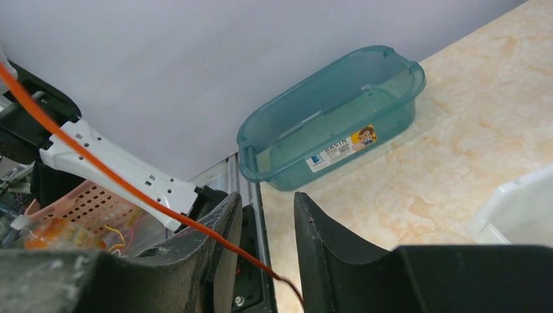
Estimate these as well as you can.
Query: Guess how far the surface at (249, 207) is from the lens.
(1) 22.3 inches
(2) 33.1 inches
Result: 1
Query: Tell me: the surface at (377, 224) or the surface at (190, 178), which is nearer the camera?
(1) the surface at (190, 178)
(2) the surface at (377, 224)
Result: 2
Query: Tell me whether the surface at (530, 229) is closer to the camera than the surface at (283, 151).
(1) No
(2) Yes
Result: 2
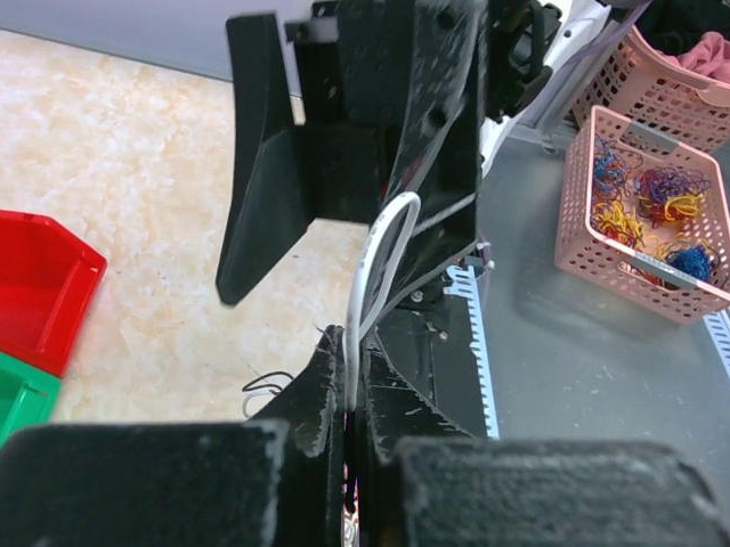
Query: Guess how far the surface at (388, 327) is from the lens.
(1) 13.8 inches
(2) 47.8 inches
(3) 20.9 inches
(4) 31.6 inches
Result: 3
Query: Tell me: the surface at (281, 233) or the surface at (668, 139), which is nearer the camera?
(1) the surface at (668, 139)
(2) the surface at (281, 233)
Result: 2
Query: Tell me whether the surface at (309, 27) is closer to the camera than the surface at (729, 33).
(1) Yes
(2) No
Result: 1
